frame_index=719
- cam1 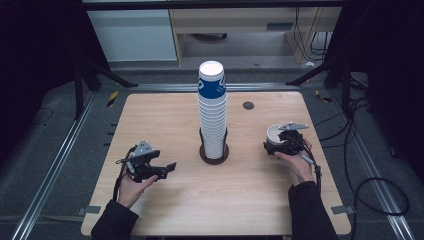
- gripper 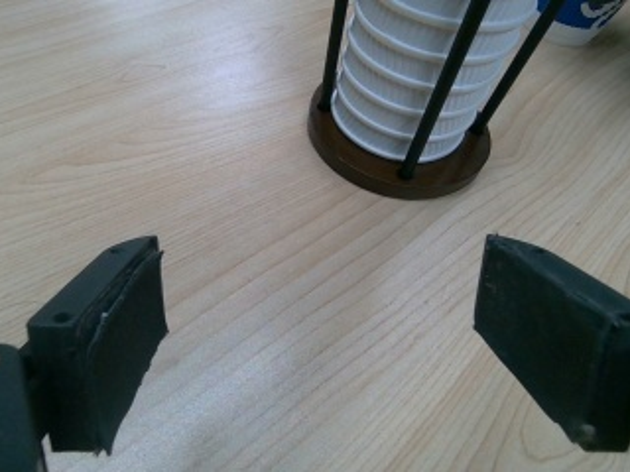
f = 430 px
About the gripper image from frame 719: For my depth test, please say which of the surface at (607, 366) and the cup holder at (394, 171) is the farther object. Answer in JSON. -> {"estimate": "cup holder at (394, 171)"}
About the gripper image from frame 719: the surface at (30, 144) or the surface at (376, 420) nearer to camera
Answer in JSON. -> {"estimate": "surface at (376, 420)"}
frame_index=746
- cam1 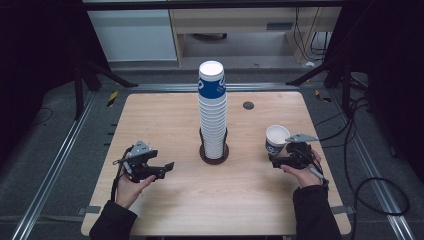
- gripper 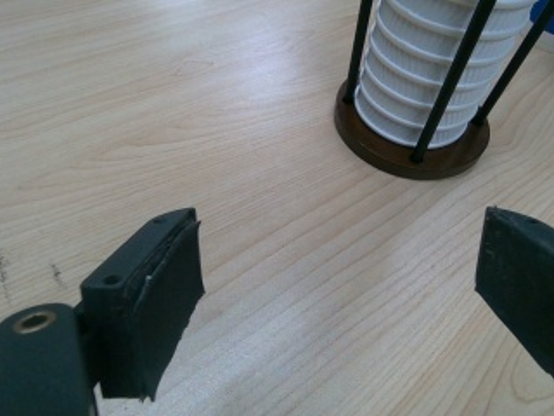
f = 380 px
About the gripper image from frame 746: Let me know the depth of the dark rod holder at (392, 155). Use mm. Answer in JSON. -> {"estimate_mm": 229}
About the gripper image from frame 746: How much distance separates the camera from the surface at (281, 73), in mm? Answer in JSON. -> {"estimate_mm": 288}
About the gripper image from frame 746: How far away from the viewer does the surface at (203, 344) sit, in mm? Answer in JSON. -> {"estimate_mm": 170}
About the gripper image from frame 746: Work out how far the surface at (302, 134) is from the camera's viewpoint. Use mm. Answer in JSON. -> {"estimate_mm": 251}
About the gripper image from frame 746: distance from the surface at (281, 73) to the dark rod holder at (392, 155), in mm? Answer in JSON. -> {"estimate_mm": 114}
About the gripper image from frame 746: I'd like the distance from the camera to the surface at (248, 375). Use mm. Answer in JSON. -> {"estimate_mm": 163}
